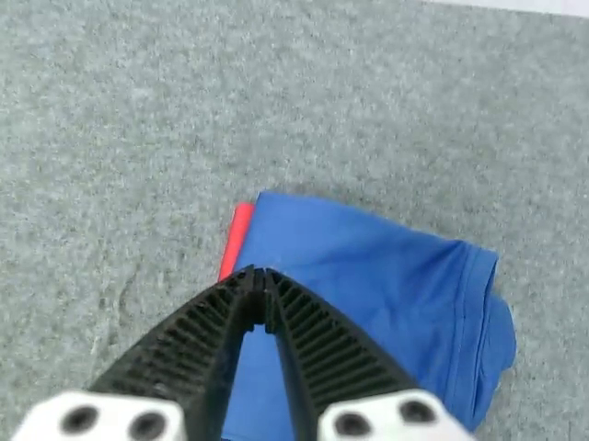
What's the range from the camera to the folded blue shirt @ (x=387, y=277), in centimetres?
Answer: around 27.5 cm
How much further from the lens than point (x=92, y=363) is point (x=471, y=137), in centimetres?
Answer: around 6.0 cm
Kindly provide the distance between the red shirt @ (x=237, y=241) and the folded blue shirt @ (x=387, y=277). (Unit: centimetres)
Answer: around 10.5 cm
What's the camera's distance to point (x=295, y=264), in centimetres?
Answer: around 27.1 cm
